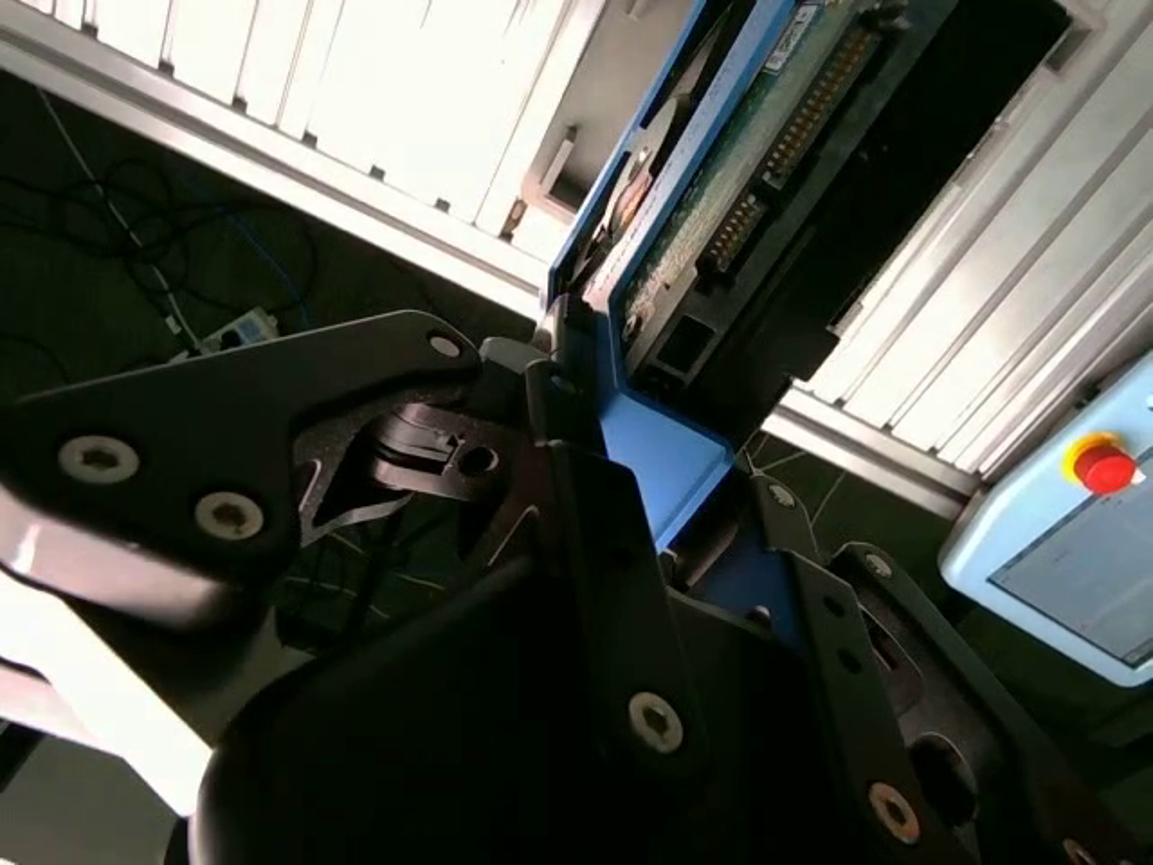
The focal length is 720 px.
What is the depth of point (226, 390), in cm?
8.2
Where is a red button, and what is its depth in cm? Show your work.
Position in the image: (1107, 469)
Edge pixels: (1088, 451), (1125, 488)
Span in the image = √((1125 - 1088)² + (488 - 451)²) = 52 px
Real span ≈ 3.0 cm
Distance from the camera = focal length · real span / span in the image = 720 · 3.0 / 52 = 41.5 cm
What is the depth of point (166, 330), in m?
1.351
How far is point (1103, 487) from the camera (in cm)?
42.5
